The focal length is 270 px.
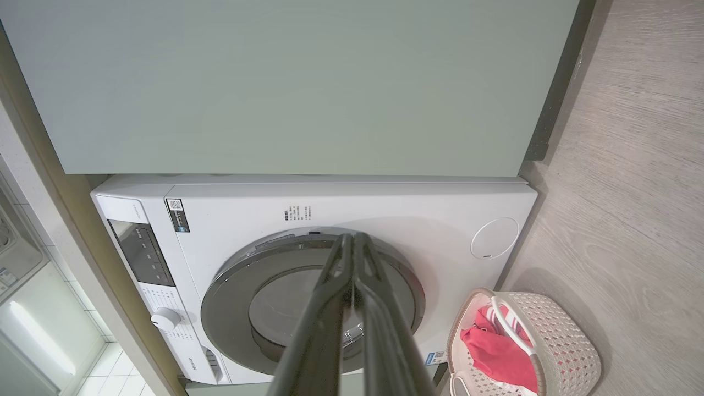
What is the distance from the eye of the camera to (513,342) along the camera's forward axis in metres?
0.531

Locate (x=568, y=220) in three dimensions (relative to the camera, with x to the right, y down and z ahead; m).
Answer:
(0.429, -0.001, 0.526)

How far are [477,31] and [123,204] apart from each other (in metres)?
0.651

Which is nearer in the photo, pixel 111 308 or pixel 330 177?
pixel 330 177

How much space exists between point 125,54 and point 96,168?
192mm

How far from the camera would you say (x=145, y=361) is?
666mm

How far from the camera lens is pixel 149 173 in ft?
1.439

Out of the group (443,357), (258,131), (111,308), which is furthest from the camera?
(443,357)

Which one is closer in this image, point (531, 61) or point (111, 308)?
point (531, 61)

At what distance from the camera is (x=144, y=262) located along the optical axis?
1.737ft

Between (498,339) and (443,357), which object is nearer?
(498,339)

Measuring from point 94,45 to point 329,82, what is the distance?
322mm

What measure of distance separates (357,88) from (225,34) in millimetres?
198

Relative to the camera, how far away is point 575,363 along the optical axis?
16.83 inches

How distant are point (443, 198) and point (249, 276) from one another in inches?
16.29

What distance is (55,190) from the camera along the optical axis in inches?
16.81

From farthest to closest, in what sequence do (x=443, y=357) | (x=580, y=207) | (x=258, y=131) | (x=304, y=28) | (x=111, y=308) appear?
1. (x=443, y=357)
2. (x=111, y=308)
3. (x=580, y=207)
4. (x=258, y=131)
5. (x=304, y=28)

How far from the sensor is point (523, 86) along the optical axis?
450mm

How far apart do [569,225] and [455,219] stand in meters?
0.220

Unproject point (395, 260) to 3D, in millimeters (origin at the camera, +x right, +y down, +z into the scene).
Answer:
(85, 81, 540)

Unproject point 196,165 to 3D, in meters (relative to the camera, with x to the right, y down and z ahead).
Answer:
(-0.263, -0.092, 0.443)

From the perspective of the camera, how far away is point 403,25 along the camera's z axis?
0.382 m

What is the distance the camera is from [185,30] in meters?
0.349
